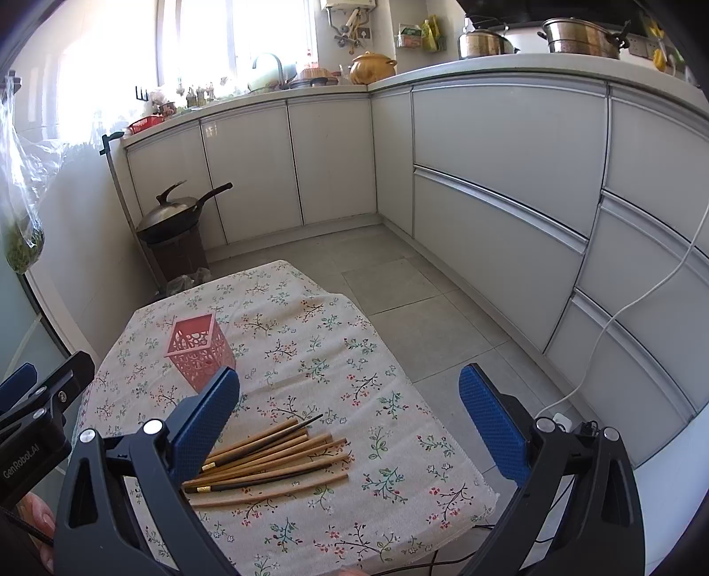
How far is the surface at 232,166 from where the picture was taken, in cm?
108.5cm
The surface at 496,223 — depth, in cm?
64.4cm
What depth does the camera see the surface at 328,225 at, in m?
1.421m
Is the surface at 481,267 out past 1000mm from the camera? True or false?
false
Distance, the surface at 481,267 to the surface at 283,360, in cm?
64.4cm
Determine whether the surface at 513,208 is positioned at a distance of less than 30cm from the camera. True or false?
false
